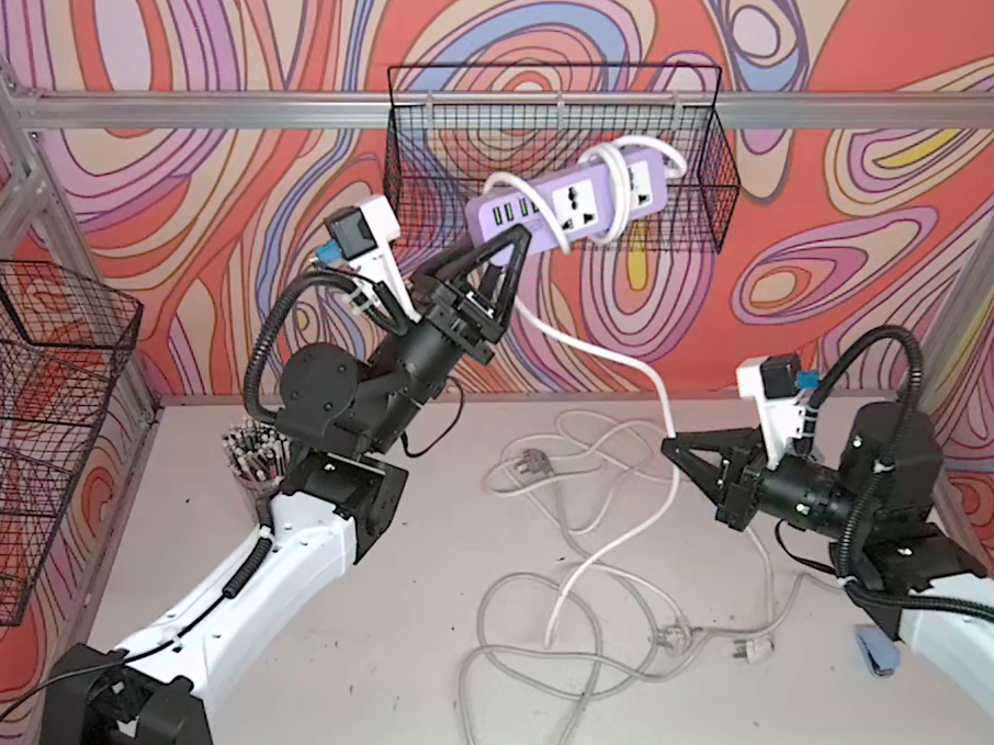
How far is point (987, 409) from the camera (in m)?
1.091
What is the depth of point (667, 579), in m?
1.012
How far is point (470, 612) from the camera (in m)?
0.992
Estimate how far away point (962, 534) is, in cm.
111.1
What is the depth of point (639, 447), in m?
1.155
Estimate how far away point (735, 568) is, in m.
1.026
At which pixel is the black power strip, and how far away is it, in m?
(587, 594), 1.012 m
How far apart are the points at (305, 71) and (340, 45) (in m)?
0.050
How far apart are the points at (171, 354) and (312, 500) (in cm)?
72.9
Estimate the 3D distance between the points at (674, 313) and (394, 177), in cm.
45.0
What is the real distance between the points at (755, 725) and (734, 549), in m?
0.235
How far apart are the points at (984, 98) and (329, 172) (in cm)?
77.0
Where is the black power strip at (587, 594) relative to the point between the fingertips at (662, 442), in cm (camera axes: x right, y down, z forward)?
-4.2, 18.0, 25.3
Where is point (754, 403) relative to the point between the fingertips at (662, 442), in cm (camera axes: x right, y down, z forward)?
6.0, -2.9, -8.6
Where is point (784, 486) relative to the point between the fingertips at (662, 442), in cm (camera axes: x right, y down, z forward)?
9.0, 4.1, -7.4
